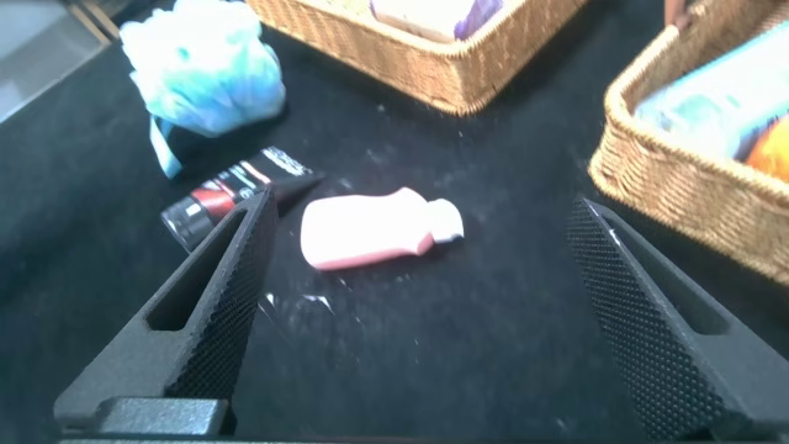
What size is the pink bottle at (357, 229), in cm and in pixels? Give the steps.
Actual size ≈ 11.8 cm
Edges: (301, 237), (460, 216)
Apparent size = √((460 − 301)² + (237 − 216)²) = 160 px
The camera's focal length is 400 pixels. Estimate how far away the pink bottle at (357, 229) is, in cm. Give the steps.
Depth = focal length × actual size / apparent size = 400 × 11.8 / 160 = 29.5 cm
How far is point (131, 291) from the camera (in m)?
0.350
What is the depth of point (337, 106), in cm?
40.1
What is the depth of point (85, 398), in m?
0.067
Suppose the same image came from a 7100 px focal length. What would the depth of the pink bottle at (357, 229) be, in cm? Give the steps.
Depth = focal length × actual size / apparent size = 7100 × 11.8 / 160 = 523.6 cm
